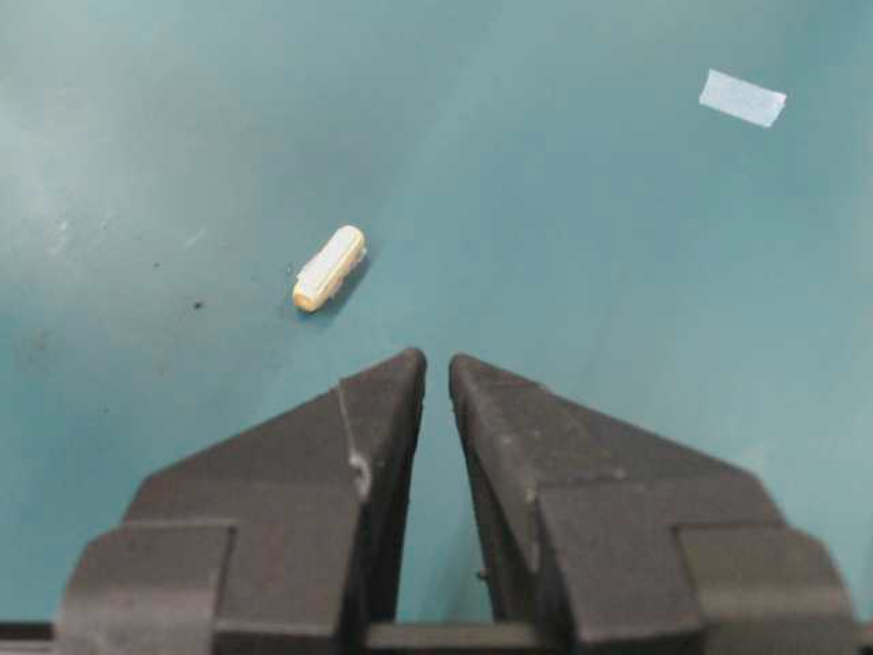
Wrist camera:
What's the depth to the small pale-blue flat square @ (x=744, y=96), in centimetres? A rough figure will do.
30 centimetres
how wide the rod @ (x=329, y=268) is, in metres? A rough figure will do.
0.01 metres
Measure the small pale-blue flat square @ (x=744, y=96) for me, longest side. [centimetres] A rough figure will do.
3 centimetres
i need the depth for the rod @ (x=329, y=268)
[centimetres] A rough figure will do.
22 centimetres
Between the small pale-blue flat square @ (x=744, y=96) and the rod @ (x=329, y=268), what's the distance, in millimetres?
168 millimetres
